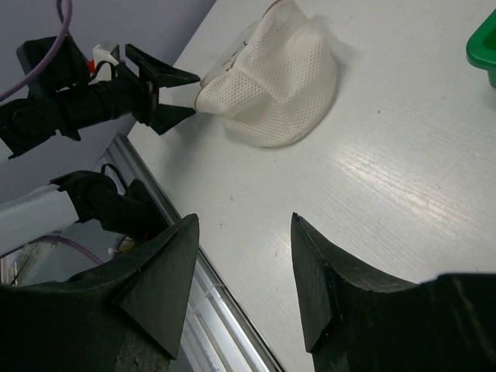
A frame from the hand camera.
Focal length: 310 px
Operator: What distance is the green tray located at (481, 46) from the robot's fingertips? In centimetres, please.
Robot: Around 24.8 cm.
